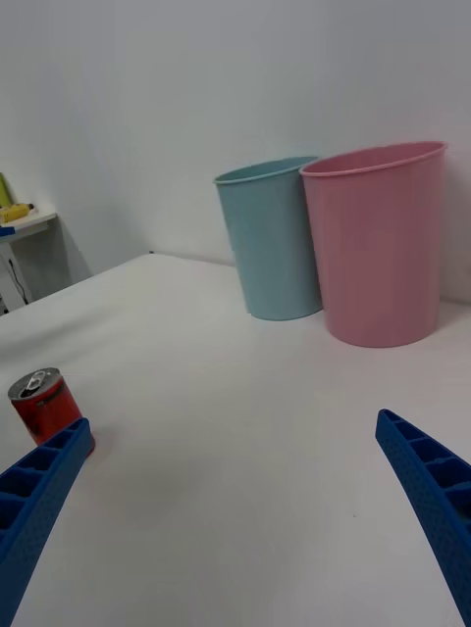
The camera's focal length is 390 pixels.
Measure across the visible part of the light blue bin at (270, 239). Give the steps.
Real size ≈ 26.9 cm
Edge pixels: (264, 163), (295, 319)
Size in pixels = sqrt((295 - 264)^2 + (319 - 163)^2) = 159 px
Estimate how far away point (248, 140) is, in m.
0.706
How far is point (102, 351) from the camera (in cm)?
65.0
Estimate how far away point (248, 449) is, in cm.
38.4
